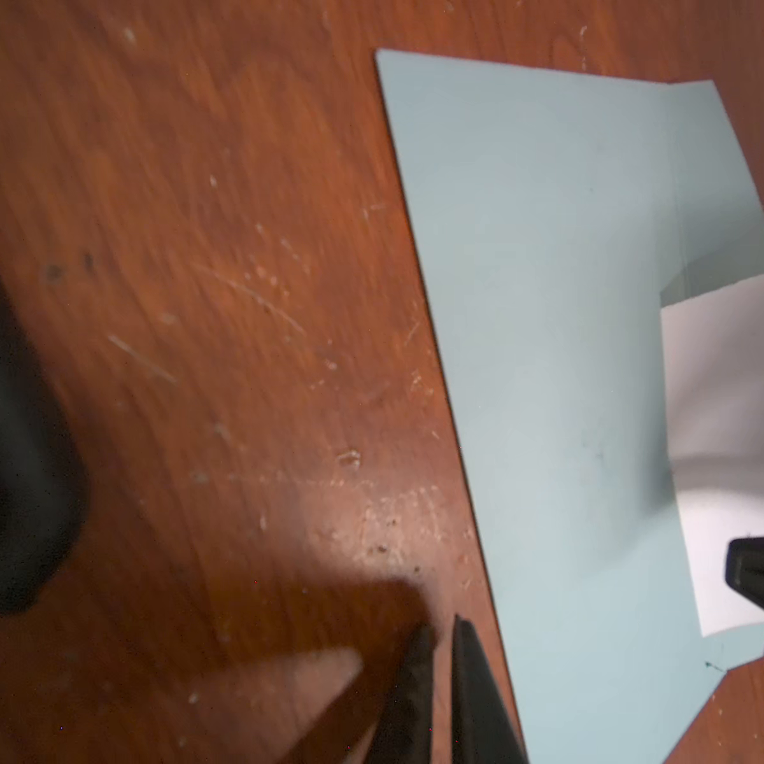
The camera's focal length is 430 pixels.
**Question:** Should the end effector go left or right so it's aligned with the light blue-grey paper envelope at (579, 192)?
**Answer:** right

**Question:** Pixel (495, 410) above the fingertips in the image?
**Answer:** yes

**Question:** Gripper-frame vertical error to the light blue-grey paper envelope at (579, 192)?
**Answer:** up by 82 millimetres

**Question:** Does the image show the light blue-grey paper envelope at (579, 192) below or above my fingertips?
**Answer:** above

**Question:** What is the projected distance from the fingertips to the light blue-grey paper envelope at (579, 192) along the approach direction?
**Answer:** about 77 millimetres

